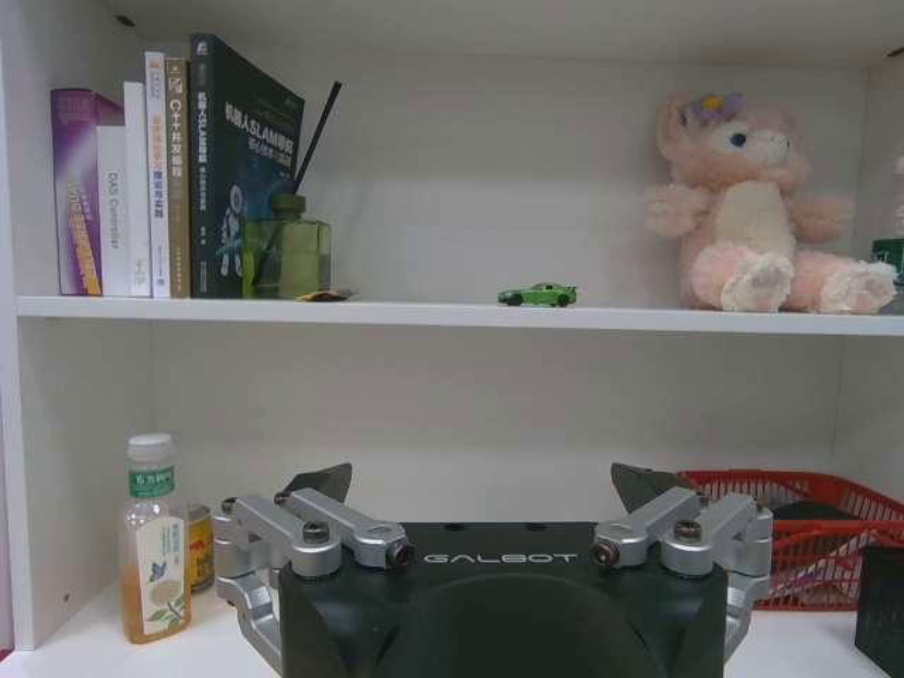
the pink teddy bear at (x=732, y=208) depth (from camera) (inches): 25
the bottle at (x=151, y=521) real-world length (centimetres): 21
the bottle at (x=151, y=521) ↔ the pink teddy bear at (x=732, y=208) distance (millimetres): 712
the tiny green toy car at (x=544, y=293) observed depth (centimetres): 57
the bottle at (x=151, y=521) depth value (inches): 21
